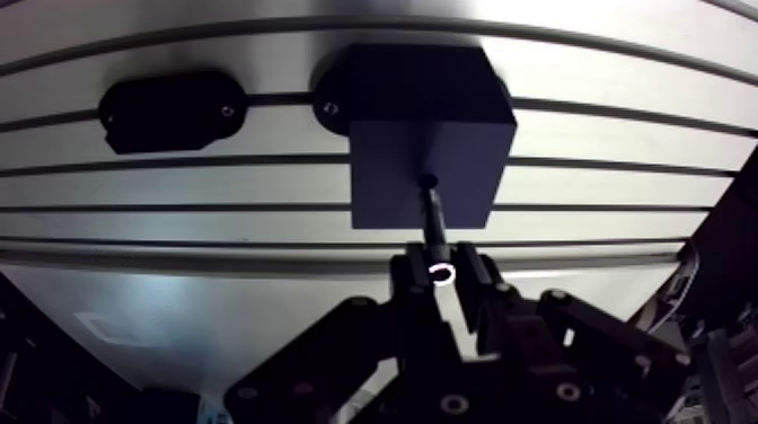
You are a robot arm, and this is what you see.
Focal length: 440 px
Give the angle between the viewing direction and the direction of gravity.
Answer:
about 50 degrees
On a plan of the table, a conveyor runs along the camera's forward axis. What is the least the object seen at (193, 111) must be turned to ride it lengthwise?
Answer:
about 86 degrees
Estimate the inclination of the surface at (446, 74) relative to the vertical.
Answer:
about 1 degree
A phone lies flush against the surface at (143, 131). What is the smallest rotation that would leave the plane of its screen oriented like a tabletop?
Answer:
about 28 degrees
